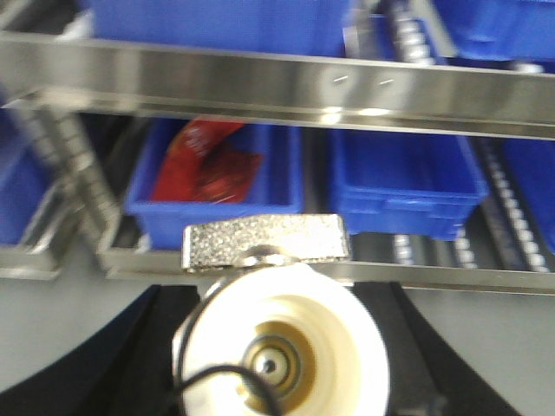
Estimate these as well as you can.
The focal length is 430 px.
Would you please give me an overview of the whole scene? A round white object with a hollow center is in the foreground, with a dark curved cable or strap in front of it and dark gripper parts on either side. Behind it is a metal frame with several blue bins, and one of them has something red inside. The background is blurry, and a plain grey surface lies in front of the frame.
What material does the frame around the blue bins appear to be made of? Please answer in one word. Metal
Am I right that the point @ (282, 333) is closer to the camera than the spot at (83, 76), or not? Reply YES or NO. YES
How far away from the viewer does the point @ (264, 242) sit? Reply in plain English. Its depth is about 12.6 cm.
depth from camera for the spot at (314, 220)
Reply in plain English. Around 14.0 cm.
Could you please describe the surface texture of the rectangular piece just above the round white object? It has a speckled, rough-looking silvery surface.
